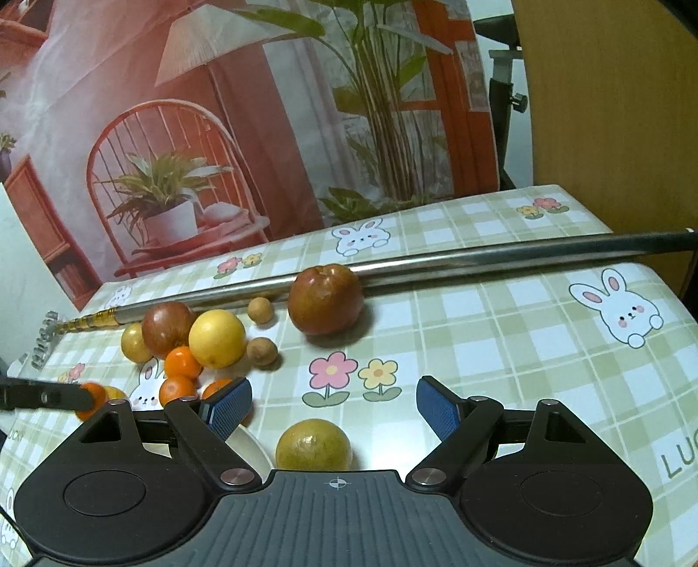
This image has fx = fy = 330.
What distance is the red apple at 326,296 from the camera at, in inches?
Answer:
Close to 10.8 inches.
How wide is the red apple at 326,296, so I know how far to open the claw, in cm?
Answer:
I'd estimate 6.7 centimeters.
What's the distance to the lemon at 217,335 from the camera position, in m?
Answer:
Around 0.284 meters.
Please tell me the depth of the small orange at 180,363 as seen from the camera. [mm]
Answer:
About 293 millimeters from the camera.
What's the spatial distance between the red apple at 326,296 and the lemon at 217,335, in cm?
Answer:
They're about 10.7 centimeters apart.
